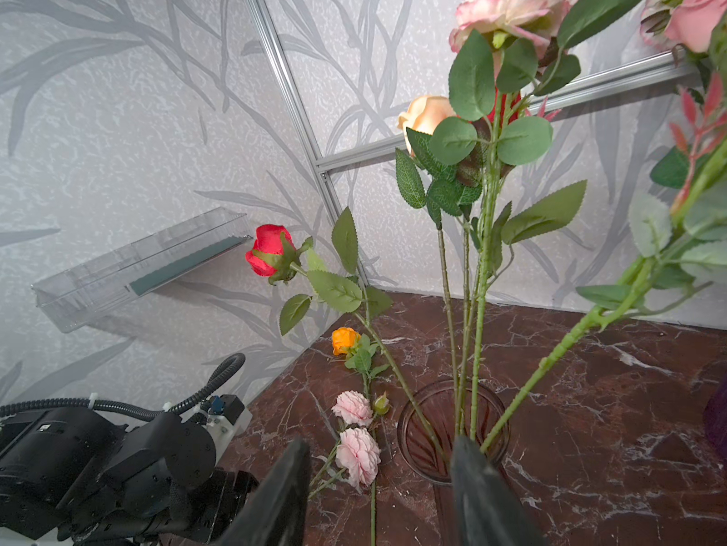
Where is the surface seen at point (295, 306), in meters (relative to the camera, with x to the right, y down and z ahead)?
(-0.080, 0.037, 0.366)

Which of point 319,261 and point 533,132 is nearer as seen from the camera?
point 533,132

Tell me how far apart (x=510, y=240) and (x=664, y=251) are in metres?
0.140

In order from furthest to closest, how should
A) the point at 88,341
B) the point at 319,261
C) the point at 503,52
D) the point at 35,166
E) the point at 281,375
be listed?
1. the point at 281,375
2. the point at 88,341
3. the point at 35,166
4. the point at 319,261
5. the point at 503,52

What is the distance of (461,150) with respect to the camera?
0.225 meters

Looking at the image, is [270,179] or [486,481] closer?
[486,481]

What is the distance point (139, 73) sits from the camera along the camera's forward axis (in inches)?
25.27

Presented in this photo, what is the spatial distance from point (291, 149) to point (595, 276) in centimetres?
79.4

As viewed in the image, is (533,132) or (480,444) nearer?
(533,132)

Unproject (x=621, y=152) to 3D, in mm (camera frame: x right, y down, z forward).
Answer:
(412, -180, 470)

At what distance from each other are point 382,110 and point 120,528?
2.479ft

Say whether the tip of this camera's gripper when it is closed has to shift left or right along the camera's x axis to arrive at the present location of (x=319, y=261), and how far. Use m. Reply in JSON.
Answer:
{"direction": "left", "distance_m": 0.052}

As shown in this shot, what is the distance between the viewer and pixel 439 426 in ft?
0.989

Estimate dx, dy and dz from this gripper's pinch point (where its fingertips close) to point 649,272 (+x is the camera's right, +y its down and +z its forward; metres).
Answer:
(0.112, -0.051, 0.024)

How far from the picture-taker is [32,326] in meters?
0.563

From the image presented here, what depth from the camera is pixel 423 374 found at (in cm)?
61.8

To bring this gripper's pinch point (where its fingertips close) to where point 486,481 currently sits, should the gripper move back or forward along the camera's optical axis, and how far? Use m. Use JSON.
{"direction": "back", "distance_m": 0.024}

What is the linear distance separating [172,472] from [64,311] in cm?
47.2

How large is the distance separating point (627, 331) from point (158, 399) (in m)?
0.949

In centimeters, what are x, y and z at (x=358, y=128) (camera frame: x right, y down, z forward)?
(-1.1, -34.2, 78.2)

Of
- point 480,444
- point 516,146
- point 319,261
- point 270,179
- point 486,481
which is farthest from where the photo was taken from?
point 270,179

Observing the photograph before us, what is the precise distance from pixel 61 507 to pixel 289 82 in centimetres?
87.0

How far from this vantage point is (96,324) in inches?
24.49

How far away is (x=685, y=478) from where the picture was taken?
1.102ft

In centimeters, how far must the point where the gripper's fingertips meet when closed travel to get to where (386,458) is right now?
46.4

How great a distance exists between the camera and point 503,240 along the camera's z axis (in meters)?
0.253

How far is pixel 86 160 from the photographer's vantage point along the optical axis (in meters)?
0.598
